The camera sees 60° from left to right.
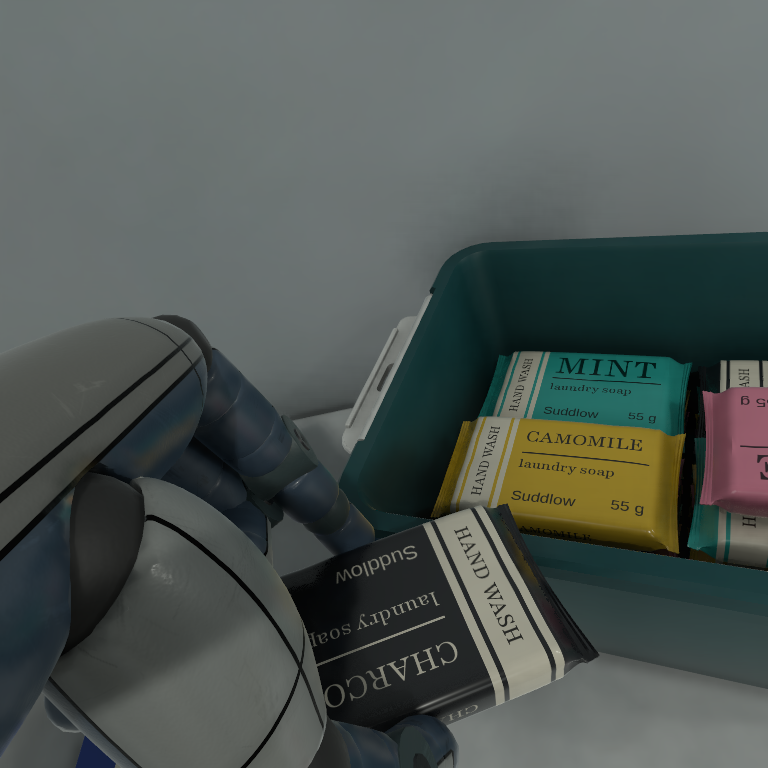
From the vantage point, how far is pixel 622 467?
0.783 ft

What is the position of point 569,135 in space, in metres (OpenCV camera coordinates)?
(0.087, -0.117, 0.309)

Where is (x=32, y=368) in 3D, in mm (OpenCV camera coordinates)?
(-46, -2, 86)

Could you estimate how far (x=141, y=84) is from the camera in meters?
0.290

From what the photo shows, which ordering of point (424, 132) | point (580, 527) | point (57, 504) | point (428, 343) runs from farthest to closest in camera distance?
point (424, 132) > point (428, 343) > point (580, 527) > point (57, 504)

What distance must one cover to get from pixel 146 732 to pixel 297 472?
85mm

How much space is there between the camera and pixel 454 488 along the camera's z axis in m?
0.254

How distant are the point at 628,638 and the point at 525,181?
21.1 centimetres

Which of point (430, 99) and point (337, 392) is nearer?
point (430, 99)

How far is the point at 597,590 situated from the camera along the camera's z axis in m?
0.215

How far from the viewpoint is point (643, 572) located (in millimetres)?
181

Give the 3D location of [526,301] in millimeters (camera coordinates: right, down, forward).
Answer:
(70, -40, 323)

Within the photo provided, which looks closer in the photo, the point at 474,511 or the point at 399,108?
the point at 474,511

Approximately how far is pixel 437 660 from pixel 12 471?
0.114m

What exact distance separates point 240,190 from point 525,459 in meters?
0.190

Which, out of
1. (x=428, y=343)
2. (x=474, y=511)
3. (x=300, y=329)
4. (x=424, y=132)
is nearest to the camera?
(x=474, y=511)

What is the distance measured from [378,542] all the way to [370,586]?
0.013 m

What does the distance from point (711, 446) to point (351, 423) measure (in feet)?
0.440

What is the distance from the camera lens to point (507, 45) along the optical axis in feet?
0.926

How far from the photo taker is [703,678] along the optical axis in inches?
9.98

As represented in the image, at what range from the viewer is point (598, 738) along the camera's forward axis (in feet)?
0.816

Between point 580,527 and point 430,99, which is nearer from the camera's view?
point 580,527

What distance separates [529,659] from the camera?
0.497 ft
